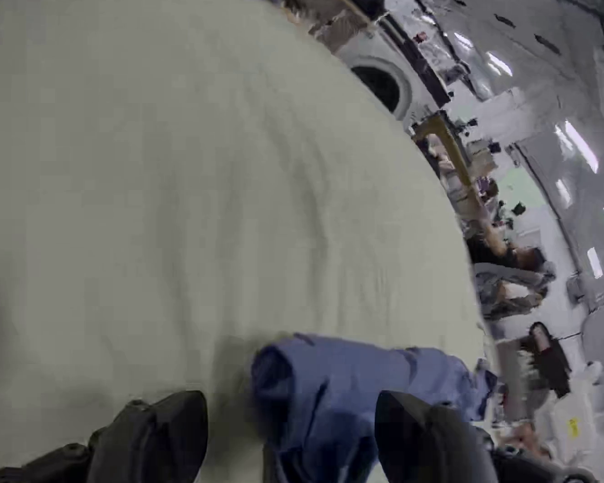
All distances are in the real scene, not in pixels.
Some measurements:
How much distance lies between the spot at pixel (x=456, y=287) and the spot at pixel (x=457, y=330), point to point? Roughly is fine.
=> 6 inches.
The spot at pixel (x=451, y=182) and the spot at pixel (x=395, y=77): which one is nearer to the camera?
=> The spot at pixel (x=395, y=77).
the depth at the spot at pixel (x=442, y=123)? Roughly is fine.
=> 48 inches.
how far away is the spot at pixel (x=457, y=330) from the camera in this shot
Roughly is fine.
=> 19 inches.
